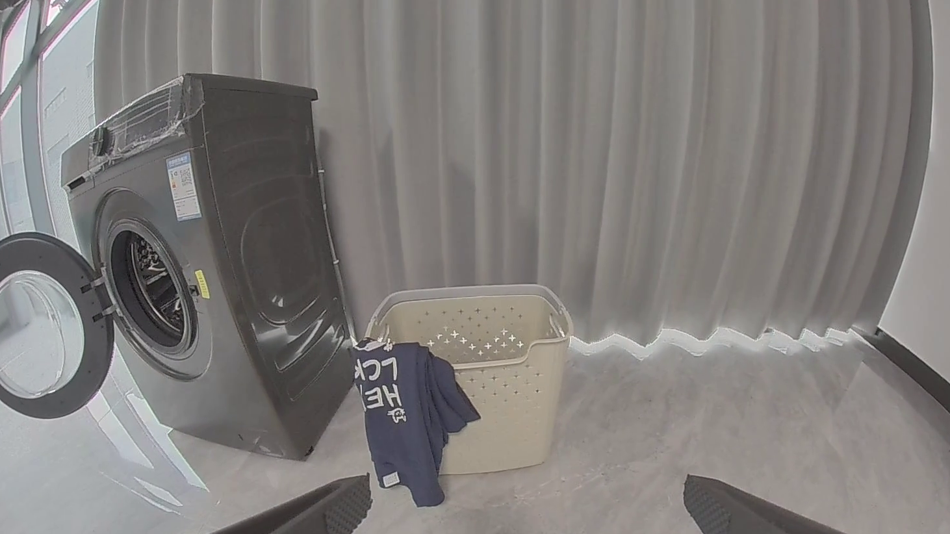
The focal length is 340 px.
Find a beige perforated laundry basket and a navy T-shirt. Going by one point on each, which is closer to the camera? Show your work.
Beige perforated laundry basket: at (505, 385), depth ≈ 59.8 cm
Navy T-shirt: at (405, 415), depth ≈ 52.9 cm
Depths: 52.9 < 59.8
Closer to the camera: navy T-shirt
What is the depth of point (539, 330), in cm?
81.0
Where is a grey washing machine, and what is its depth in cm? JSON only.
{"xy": [244, 254], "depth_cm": 51.5}
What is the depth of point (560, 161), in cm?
88.5
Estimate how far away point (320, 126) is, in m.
0.795
